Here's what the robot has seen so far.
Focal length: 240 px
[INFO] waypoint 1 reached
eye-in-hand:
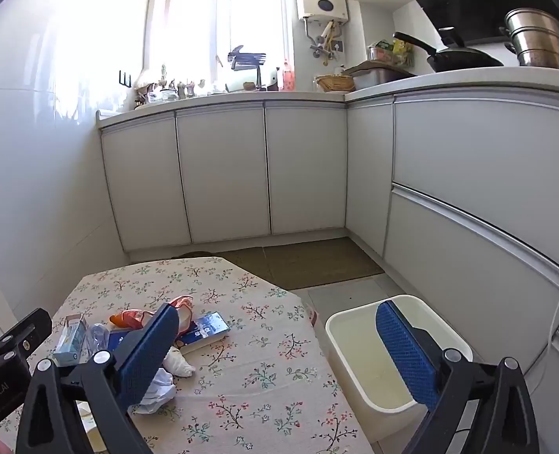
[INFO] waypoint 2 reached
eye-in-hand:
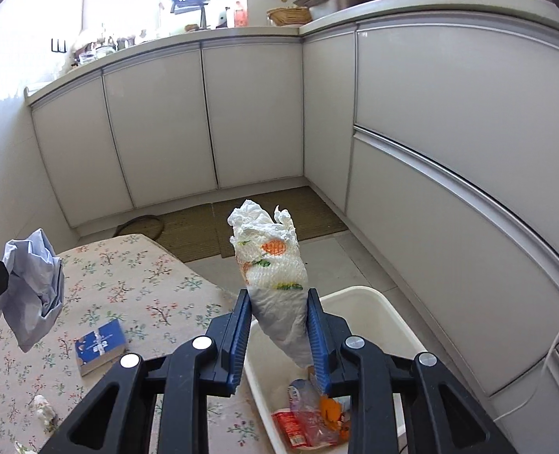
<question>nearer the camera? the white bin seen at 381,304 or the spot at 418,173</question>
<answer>the white bin seen at 381,304</answer>
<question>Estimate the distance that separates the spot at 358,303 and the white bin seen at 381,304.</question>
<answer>around 0.039 meters</answer>
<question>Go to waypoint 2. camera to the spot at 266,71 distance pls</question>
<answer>around 0.821 meters</answer>
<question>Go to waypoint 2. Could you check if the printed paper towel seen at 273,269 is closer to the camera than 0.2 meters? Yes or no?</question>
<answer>yes</answer>
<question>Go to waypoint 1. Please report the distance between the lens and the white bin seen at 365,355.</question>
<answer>around 0.475 meters</answer>
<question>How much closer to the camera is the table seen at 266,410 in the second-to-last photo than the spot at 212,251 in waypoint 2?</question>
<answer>0.590 meters</answer>
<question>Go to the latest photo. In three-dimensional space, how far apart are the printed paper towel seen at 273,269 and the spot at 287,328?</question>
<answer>around 0.029 meters</answer>
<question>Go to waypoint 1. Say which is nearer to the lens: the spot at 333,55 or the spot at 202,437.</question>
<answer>the spot at 202,437</answer>
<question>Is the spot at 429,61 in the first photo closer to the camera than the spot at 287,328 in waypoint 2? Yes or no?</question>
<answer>no</answer>
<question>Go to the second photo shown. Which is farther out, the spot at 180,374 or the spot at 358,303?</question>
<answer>the spot at 358,303</answer>
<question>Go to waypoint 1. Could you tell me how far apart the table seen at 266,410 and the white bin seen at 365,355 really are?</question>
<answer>around 0.317 meters</answer>
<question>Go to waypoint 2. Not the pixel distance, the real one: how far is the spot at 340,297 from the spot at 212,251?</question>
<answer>around 0.593 meters</answer>
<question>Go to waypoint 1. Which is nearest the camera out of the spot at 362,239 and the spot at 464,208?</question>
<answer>the spot at 464,208</answer>
